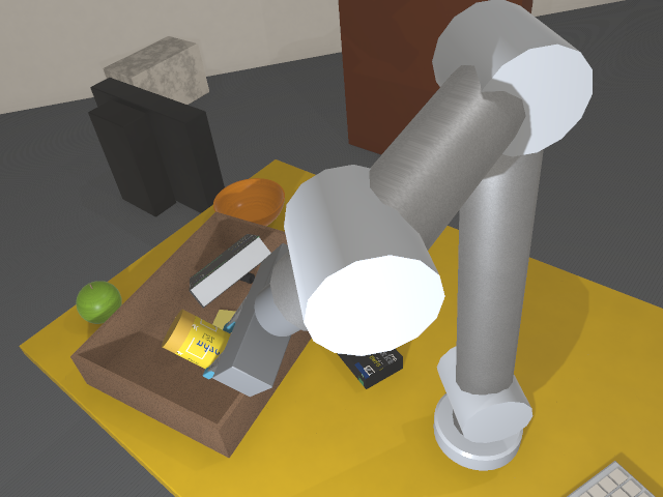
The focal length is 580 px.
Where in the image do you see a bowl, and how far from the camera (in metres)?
(251, 200), 1.285 metres

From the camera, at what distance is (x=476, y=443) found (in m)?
0.797

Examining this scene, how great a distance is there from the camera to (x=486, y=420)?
73.4 cm

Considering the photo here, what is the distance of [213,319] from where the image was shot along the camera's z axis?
1.044 metres

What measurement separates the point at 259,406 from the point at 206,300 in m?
0.182

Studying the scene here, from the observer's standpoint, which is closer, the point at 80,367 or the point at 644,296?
the point at 80,367

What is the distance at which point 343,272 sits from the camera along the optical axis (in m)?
0.342

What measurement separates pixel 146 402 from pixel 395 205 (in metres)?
0.636

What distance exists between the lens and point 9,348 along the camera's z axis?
2209 millimetres

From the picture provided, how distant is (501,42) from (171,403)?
0.653m

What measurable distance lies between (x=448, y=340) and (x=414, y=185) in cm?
62.8

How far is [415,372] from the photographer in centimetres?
93.1

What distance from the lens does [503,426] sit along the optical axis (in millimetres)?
750

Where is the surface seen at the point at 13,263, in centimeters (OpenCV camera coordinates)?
(-146.1, 6.9, 259.2)

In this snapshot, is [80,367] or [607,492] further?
[80,367]

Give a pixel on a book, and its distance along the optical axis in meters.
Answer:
(227, 268), 0.907 meters

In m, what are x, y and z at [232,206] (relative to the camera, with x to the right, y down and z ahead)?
(-0.218, -0.092, 1.269)

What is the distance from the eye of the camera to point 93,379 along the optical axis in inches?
36.47

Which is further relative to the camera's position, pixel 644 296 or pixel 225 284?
pixel 644 296
